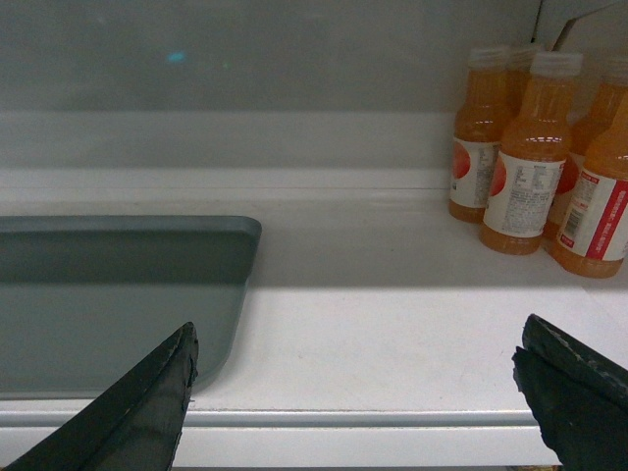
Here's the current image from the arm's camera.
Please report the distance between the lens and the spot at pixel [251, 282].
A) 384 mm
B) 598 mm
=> A
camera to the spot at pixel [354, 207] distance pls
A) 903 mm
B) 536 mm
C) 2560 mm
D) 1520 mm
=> B
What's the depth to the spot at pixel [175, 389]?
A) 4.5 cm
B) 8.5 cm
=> B
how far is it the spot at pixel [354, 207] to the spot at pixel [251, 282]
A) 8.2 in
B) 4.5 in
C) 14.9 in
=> A
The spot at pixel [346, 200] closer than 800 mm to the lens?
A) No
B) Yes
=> B
